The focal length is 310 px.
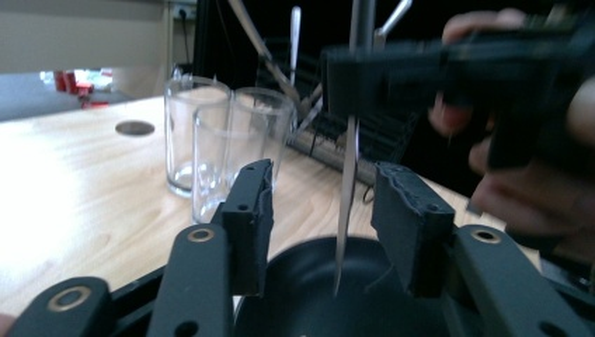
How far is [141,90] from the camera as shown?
6.572ft

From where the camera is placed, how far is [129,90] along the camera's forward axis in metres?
2.065

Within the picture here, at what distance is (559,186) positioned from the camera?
142 mm

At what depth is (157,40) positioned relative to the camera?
169.5 cm

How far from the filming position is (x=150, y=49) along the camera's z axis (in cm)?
169.2

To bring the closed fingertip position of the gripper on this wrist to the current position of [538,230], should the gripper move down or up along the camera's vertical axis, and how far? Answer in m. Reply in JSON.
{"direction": "down", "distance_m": 0.025}

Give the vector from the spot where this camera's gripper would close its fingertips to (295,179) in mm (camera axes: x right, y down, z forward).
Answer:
(-12, 7, 287)

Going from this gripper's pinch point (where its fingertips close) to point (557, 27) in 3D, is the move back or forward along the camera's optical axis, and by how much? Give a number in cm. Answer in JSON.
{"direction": "forward", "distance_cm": 1.8}

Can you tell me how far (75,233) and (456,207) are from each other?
451mm

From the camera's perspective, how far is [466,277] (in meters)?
0.060

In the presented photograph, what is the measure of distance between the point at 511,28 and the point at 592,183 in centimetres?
8.0

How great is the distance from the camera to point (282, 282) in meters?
0.224

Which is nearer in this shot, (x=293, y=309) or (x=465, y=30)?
(x=465, y=30)

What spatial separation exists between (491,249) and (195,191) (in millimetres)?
242

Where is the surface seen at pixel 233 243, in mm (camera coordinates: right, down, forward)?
(-15, 18, 72)

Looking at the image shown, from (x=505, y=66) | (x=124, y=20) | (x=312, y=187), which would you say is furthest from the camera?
(x=124, y=20)

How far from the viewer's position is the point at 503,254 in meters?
0.060

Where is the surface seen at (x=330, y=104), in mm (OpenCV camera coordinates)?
(12, -24, 113)

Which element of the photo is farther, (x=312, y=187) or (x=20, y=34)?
(x=20, y=34)

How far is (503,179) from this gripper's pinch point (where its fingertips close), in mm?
106

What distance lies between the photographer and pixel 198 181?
0.259 metres

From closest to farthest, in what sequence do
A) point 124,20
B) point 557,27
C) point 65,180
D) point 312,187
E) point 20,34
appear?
1. point 557,27
2. point 65,180
3. point 312,187
4. point 20,34
5. point 124,20

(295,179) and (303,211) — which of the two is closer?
(303,211)

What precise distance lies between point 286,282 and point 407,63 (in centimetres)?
17.7

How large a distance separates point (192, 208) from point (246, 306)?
0.125 m

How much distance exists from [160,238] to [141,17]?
5.516ft

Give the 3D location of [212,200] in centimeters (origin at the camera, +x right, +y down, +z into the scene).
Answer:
(-7.3, 2.7, 26.3)
